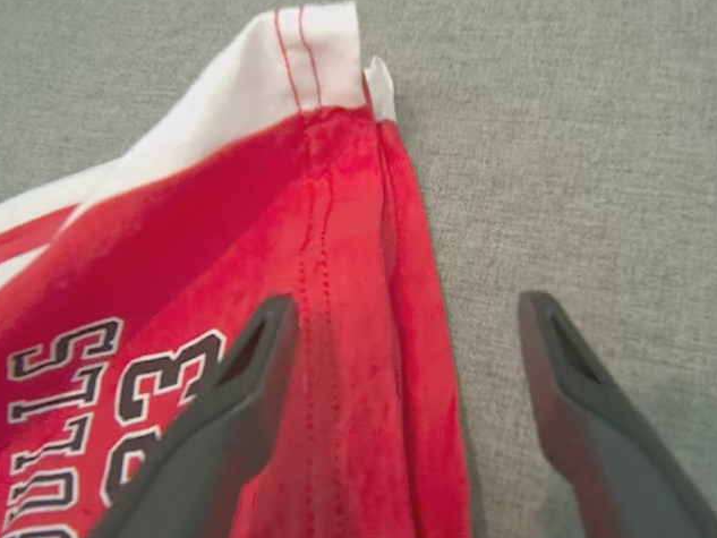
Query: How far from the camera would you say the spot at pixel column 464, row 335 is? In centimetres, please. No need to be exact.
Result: ~13 centimetres.
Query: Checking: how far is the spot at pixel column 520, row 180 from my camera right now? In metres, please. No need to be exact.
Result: ~0.14 metres.
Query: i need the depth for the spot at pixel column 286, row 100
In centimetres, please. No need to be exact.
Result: ~14 centimetres.
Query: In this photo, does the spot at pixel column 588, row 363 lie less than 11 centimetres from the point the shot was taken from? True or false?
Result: True.
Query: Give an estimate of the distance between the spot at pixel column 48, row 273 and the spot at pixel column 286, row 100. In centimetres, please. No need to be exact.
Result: ~7 centimetres.
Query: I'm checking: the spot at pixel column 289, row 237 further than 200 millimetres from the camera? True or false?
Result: False.
